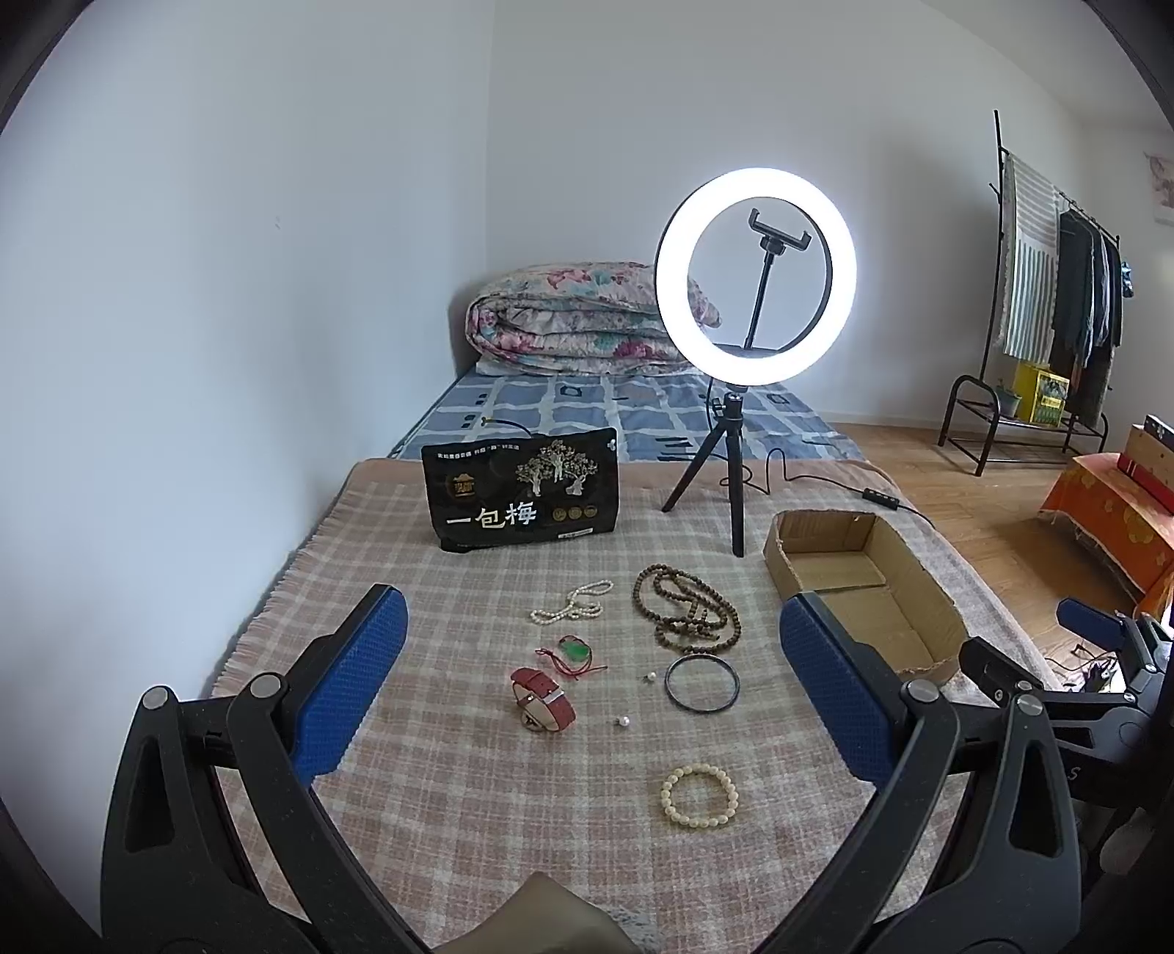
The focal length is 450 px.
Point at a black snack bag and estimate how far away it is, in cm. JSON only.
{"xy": [523, 497], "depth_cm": 55.7}
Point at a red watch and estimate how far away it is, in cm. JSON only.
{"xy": [544, 699], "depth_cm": 31.5}
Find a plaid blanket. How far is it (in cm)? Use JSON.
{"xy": [456, 823], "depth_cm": 25.1}
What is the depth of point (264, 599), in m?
0.45
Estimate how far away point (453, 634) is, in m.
0.43
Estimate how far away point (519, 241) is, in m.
1.61
